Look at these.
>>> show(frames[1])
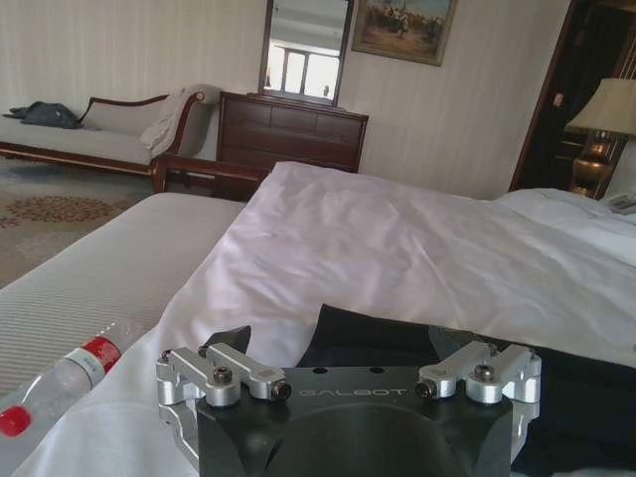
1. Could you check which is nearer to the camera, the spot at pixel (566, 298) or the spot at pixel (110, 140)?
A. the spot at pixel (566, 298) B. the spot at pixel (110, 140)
A.
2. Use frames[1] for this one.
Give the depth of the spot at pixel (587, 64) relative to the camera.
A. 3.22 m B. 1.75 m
A.
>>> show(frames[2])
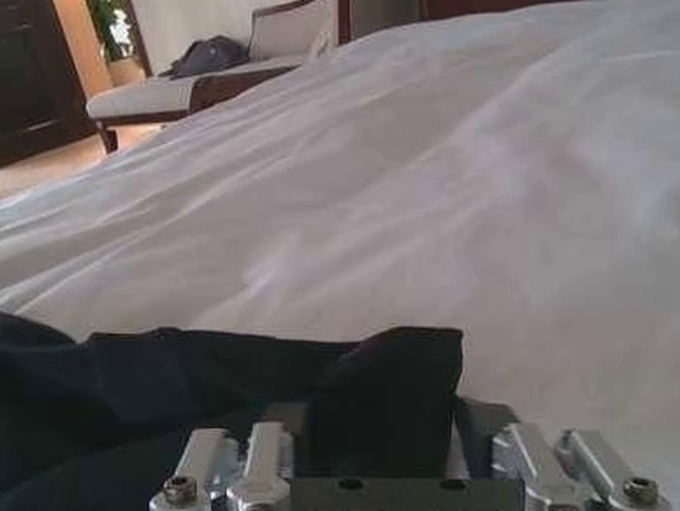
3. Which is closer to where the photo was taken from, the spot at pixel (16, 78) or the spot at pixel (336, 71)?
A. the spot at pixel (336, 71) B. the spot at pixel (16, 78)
A.
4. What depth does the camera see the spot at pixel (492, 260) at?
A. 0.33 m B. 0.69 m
A.
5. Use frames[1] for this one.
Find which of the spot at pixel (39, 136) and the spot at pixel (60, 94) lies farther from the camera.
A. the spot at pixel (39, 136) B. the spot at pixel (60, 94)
B.
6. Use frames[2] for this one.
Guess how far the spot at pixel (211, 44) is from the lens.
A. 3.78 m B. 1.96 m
A.
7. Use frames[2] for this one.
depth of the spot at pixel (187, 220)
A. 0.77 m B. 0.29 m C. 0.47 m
C.
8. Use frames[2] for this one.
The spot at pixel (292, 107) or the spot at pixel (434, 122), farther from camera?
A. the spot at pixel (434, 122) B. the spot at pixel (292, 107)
B.
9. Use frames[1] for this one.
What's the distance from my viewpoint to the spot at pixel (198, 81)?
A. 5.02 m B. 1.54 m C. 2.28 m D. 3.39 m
D.
